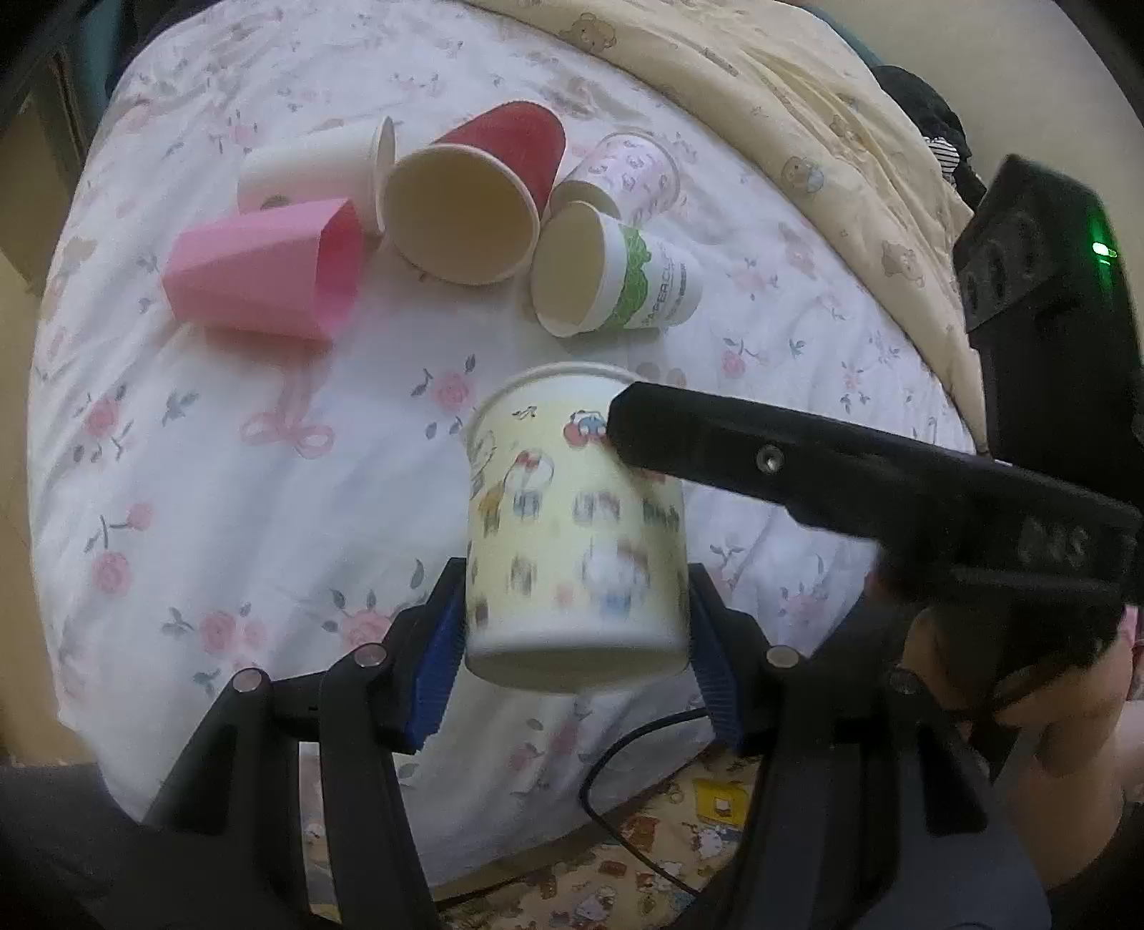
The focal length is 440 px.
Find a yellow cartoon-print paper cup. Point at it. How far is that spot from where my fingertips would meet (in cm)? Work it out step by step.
Where the fingertips would meet: at (573, 574), depth: about 13.1 cm
Yellow cartoon-print paper cup: at (572, 529), depth: about 9.0 cm
Forward = object depth - fingertip depth = 9.0 - 13.1 = -4.1 cm
Right of the fingertips: about 0.0 cm
Down from the fingertips: about -2.0 cm
Total distance = sqrt(forward^2 + right^2 + down^2) = sqrt((-4.1)^2 + 0.0^2 + (-2.0)^2) = 4.6 cm
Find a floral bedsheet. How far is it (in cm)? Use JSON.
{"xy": [215, 501], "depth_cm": 14.4}
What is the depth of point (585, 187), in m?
0.221
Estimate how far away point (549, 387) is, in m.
0.111
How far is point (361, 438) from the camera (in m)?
0.187
